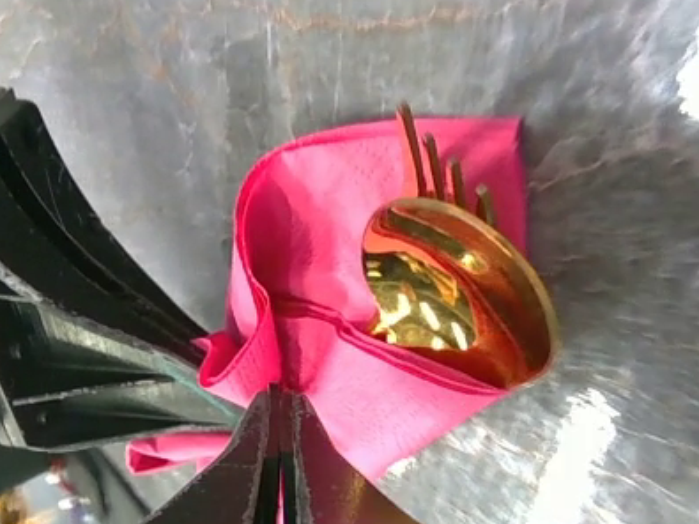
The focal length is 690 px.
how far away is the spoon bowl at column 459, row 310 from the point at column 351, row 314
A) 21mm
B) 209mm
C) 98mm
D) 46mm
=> D)
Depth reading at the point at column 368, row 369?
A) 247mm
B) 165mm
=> B)
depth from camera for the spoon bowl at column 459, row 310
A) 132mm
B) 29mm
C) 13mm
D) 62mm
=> A)
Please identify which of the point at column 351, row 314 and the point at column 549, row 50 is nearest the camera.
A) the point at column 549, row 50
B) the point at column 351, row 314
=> A)
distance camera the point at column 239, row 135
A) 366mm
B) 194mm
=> B)
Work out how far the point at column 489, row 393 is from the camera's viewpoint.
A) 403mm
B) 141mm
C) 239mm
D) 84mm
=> B)
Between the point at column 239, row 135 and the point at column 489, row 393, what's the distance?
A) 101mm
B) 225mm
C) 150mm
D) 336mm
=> A)
